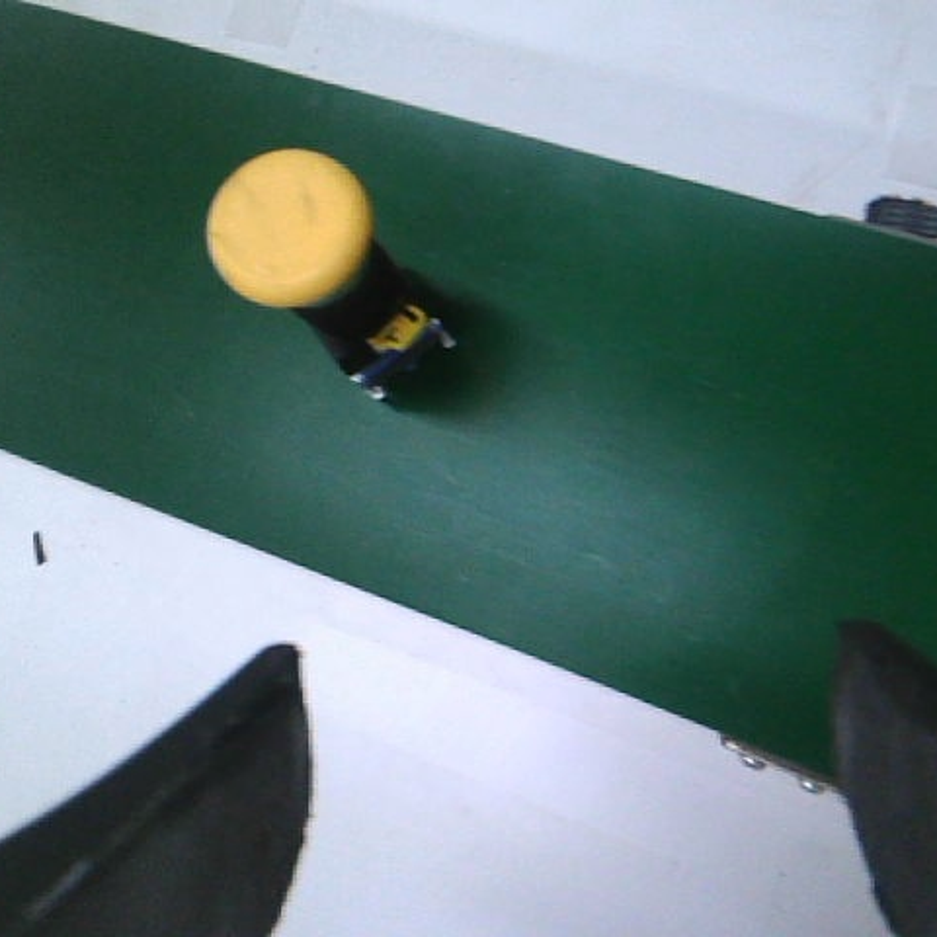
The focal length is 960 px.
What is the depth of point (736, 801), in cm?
31.3
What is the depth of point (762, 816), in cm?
31.1
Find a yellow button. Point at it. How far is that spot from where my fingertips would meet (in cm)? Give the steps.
Where the fingertips would meet: pixel (586, 709), depth ≈ 11.7 cm
Yellow button: pixel (291, 213), depth ≈ 21.0 cm
Ahead = object depth − fingertip depth = 21.0 − 11.7 = 9.3 cm
Right of the fingertips ≈ -6.2 cm
Down from the fingertips ≈ -8.2 cm
Straight-line distance = √(ahead² + right² + down²) = √(9.3² + (-6.2)² + (-8.2)²) = 13.9 cm
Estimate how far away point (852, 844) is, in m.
0.305
